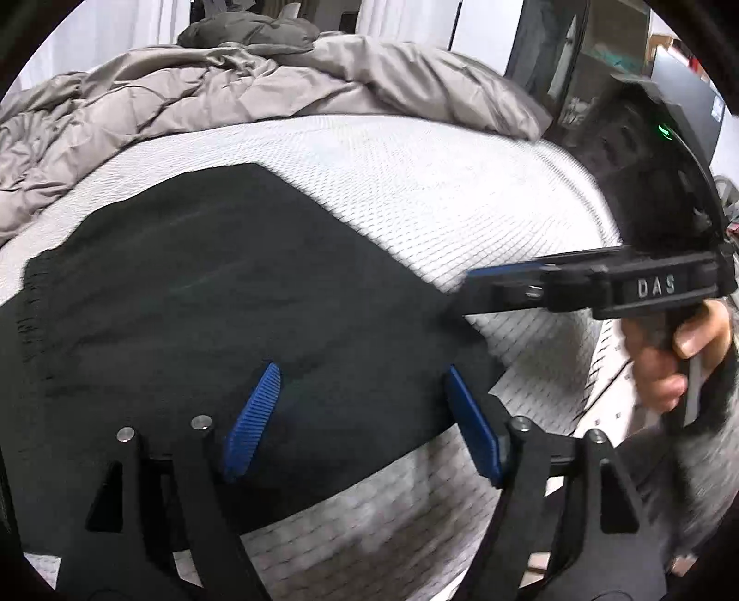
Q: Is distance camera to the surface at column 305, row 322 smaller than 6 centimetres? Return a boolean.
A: false
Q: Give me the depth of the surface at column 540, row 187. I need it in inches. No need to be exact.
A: 14 inches
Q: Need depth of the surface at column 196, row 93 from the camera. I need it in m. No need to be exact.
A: 0.42 metres
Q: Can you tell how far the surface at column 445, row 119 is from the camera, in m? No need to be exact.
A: 0.58 metres
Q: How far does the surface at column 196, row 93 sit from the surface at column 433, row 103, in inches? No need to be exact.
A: 21 inches
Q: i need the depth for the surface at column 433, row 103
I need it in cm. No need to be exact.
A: 55 centimetres
